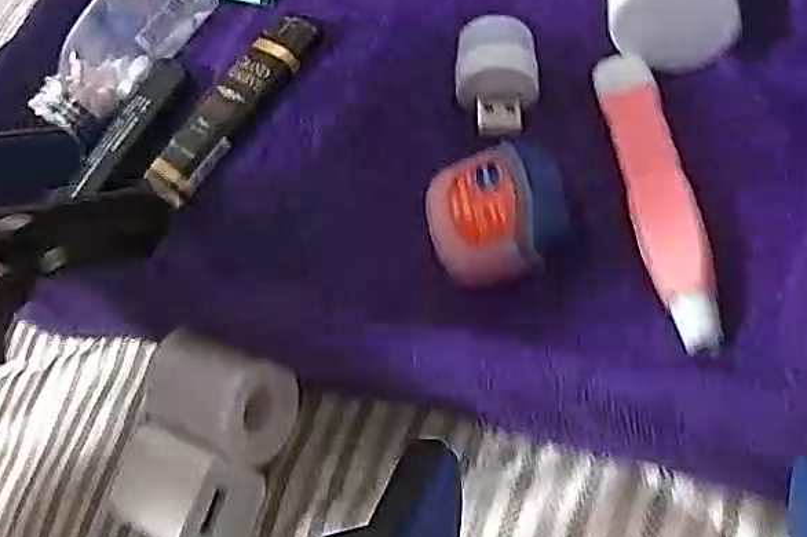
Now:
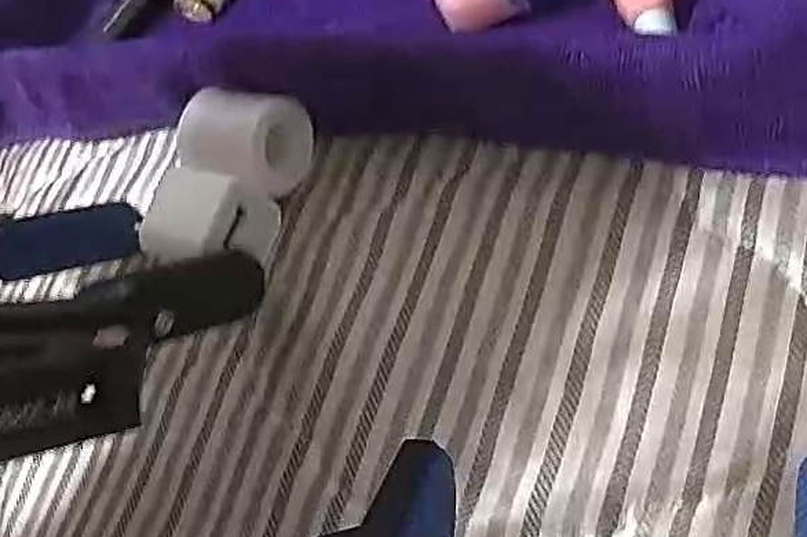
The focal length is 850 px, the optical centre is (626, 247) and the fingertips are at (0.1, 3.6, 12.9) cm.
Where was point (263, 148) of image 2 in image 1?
[242, 416]
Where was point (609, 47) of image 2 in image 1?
[644, 388]
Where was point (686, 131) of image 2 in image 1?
[729, 471]
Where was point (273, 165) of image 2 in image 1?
[254, 431]
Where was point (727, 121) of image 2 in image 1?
[776, 462]
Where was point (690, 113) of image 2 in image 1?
[737, 461]
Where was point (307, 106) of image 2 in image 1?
[293, 370]
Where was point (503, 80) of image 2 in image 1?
[519, 403]
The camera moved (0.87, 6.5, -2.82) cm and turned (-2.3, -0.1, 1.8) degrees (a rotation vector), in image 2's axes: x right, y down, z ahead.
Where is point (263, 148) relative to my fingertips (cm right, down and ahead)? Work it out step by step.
Same point in image 1: (242, 416)
Lens distortion: too large to triangulate
Estimated depth: about 21.8 cm
Right of the camera: about -10.0 cm
Down from the camera: about -2.7 cm
From the fingertips = (right, down, depth) - fingertips = (-10.0, -2.7, 21.8) - (0.1, 3.6, 12.9) = (-10.1, -6.3, 8.9) cm
Is that point where the fingertips would close? no
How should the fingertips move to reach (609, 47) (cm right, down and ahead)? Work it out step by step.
Same point in image 1: (644, 388)
Lens distortion: small
Corrected for the turn = (644, 388) rotated by (2.3, 0.1, -1.8) degrees = (649, 353)
Disparity in y = 353 - 47 = 306 px
Pixels from centre = 353 - 247 = 106 px
Depth = (focal length * move down - pixels from centre * move ahead) / disparity = (850 * 6.5 - 106 * (-2.82)) / 306 = (5525 - (-298.92)) / 306 = 5823.92 / 306 = 19.0 cm
Right of the camera = (x - centre x) * depth / focal length = (609 - 626) * 19.0 / 850 = -0.4 cm
Down from the camera = (y - centre y) * depth / focal length = (47 - 247) * 19.0 / 850 = -4.5 cm
From the fingertips = (right, down, depth) - fingertips = (-0.4, -4.5, 19.0) - (0.1, 3.6, 12.9) = (-0.5, -8.1, 6.1) cm
Is that point where the fingertips would close? no
